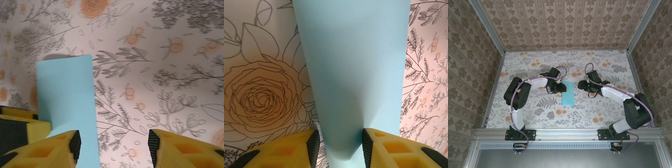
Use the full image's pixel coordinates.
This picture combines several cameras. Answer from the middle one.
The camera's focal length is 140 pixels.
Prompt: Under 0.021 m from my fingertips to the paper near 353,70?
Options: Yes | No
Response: No

